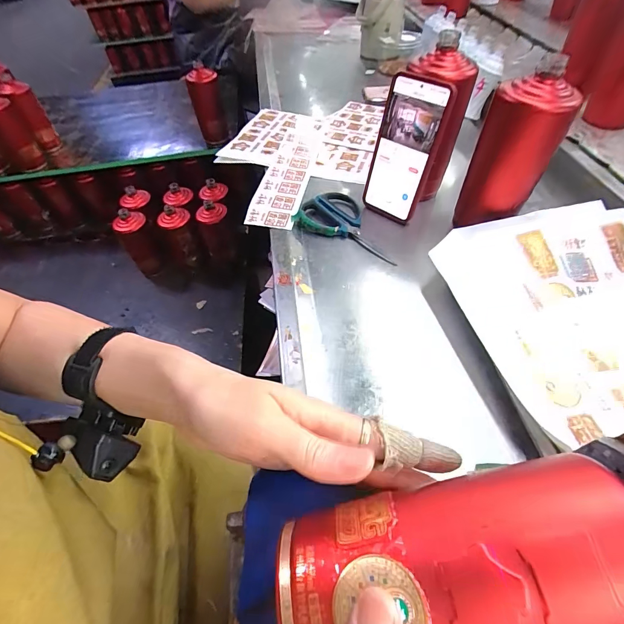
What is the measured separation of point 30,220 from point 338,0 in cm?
134.5

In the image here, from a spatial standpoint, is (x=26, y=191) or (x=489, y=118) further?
(x=26, y=191)

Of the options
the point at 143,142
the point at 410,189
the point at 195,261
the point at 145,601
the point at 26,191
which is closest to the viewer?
the point at 145,601

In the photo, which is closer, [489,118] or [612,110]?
[489,118]

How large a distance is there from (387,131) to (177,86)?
48.99 inches

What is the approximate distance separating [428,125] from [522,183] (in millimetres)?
136

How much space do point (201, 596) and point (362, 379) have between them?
0.239 meters

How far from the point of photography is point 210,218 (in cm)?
89.6

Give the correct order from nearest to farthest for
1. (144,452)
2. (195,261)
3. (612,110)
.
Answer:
(144,452) < (612,110) < (195,261)

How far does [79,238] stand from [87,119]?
49.1 cm

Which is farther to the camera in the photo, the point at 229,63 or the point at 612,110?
the point at 229,63

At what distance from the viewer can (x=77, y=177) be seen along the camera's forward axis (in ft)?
3.502

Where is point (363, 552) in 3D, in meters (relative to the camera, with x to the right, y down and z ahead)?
(0.024, 0.110, 0.161)

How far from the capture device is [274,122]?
0.702m

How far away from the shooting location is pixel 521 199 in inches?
17.64

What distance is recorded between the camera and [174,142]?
47.02 inches

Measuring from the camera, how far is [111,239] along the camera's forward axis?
1.179 m

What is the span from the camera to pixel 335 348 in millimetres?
371

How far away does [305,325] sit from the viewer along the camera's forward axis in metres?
0.388

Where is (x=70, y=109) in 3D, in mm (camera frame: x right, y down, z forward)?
(-907, -760, 1319)

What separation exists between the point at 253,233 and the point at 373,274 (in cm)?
73.4

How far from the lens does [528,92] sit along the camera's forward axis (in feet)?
1.218

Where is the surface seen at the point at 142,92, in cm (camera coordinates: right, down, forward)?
(-65.9, -85.4, 136.9)
